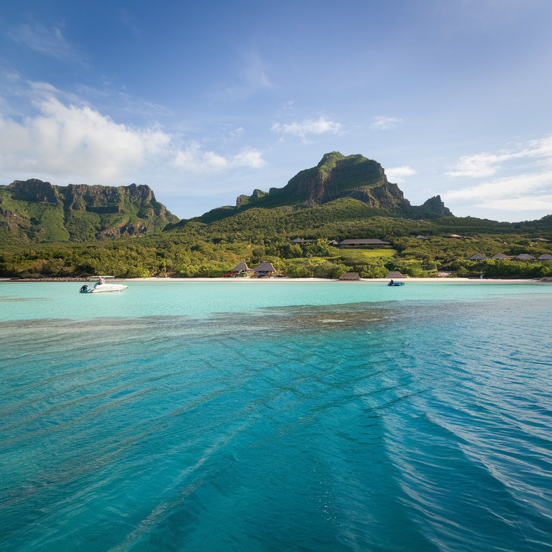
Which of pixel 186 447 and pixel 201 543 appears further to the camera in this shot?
pixel 186 447

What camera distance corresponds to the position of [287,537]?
154 inches

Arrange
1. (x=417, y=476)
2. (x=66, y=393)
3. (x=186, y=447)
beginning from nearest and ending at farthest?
(x=417, y=476), (x=186, y=447), (x=66, y=393)

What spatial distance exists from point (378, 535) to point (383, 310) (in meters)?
22.7

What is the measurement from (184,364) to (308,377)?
13.8ft

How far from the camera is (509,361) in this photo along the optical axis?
11.1m

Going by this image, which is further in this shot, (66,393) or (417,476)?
(66,393)

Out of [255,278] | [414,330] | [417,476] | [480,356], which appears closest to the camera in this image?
[417,476]

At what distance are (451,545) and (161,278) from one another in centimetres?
7548

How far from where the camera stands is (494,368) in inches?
410

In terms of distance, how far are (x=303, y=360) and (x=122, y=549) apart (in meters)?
8.43

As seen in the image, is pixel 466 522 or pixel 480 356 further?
pixel 480 356

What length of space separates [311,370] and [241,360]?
2560mm

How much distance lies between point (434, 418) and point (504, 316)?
1850 cm

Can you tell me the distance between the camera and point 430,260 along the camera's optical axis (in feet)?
244

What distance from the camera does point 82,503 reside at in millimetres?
4535

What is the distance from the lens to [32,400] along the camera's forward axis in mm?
8039

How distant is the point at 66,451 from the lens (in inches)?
229

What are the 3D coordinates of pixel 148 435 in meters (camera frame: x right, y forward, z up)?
(-2.38, 6.40, -2.97)

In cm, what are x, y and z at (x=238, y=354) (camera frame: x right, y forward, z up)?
(-138, 1262, -288)

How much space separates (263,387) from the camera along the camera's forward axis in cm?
901

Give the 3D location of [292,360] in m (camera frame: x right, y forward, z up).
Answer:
(0.58, 11.78, -2.89)

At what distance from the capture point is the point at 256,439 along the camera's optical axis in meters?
6.27
